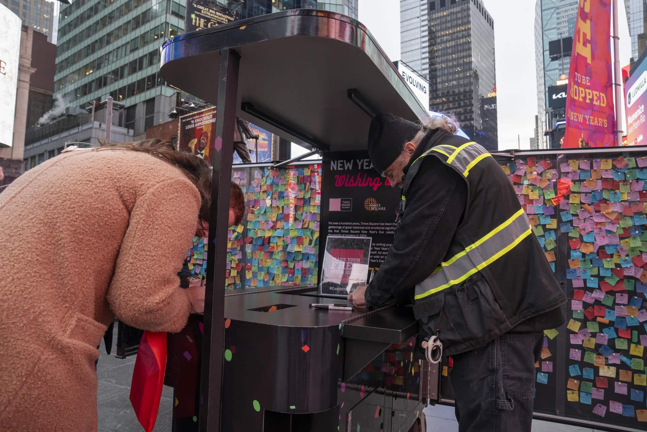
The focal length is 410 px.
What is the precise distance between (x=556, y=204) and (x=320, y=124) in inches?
93.6

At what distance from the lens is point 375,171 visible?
9.19 feet

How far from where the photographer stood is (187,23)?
10.9 meters

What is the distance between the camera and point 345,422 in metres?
1.59

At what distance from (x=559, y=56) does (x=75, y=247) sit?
62860mm

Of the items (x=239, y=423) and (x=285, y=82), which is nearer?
(x=239, y=423)

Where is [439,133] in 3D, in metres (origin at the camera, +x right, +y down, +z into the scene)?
(0.52, -0.37, 1.82)

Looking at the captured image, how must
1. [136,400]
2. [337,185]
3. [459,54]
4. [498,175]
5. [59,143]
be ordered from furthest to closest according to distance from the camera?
[459,54] → [59,143] → [337,185] → [498,175] → [136,400]

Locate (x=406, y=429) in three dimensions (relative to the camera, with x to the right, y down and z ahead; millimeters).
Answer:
(505, 1291, 2453)

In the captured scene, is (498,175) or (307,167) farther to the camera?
(307,167)

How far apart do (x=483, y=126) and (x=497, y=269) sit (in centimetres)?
7551

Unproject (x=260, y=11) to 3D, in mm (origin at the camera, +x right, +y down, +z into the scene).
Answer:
(-4160, -13413, 26672)

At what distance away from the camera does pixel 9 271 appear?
998 mm

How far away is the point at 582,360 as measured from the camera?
3420 mm

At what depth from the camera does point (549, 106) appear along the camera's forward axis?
34312mm

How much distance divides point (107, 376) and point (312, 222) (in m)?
2.69

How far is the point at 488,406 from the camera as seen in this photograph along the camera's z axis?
149 cm

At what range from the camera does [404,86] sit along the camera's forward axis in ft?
6.92

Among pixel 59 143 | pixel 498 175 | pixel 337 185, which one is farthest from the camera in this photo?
pixel 59 143

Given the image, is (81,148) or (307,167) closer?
(81,148)

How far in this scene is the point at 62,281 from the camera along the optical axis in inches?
41.5

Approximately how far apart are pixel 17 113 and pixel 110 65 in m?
29.7

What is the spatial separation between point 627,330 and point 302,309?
3.03m
